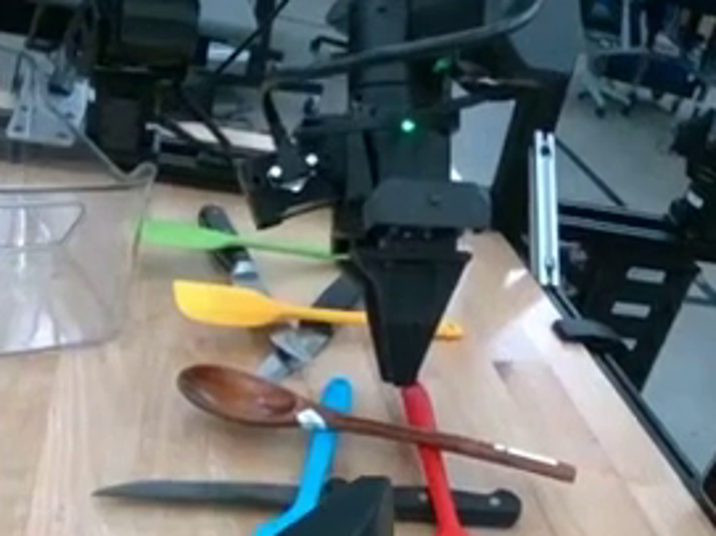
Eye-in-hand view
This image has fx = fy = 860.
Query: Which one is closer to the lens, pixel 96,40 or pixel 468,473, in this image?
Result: pixel 468,473
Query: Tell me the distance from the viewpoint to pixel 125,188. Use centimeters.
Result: approximately 48.6 cm
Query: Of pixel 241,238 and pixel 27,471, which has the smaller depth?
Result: pixel 27,471
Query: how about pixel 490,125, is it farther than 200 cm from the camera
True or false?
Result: false
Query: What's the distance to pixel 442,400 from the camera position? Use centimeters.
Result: approximately 54.6 cm
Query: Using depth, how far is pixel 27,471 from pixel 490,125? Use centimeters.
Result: approximately 61.1 cm
